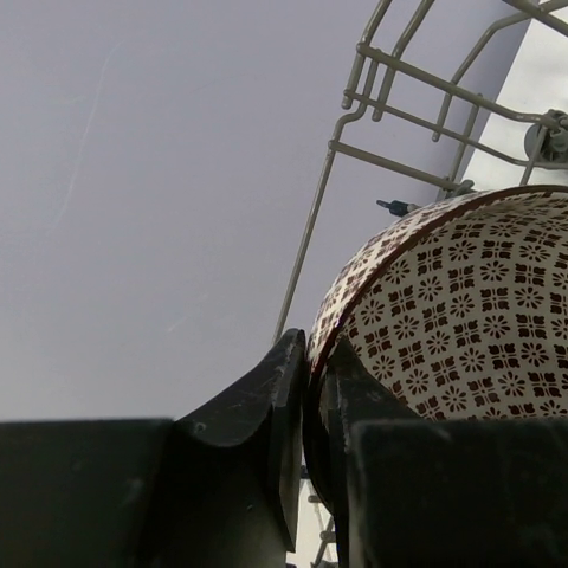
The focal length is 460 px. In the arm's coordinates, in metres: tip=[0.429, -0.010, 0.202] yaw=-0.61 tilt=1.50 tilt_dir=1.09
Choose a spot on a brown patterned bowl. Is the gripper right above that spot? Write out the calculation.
Brown patterned bowl: at (512, 308)
Going straight down, the gripper lands at: (525, 381)
Offset right in the picture: about 0.012 m (measured in the arm's xy plane; from this camera angle, the point appears left of the landing spot)
Offset up in the picture: about 0.024 m
Picture right, in the arm's axes = (cos(yaw), sin(yaw)) = (cos(-0.61), sin(-0.61)) = (0.820, -0.573)
Picture up, in the arm's axes = (-sin(yaw), cos(yaw)) = (0.573, 0.820)
Move = offset right * picture right + offset up * picture up = 0.012 * (0.820, -0.573) + 0.024 * (0.573, 0.820) = (0.024, 0.013) m
New position = tip + move = (0.429, -0.010) + (0.024, 0.013) = (0.453, 0.003) m
Distance to move = sqrt(0.024^2 + 0.013^2) = 0.027 m
Lined up (within 0.02 m)? 0.027 >= 0.02, so no
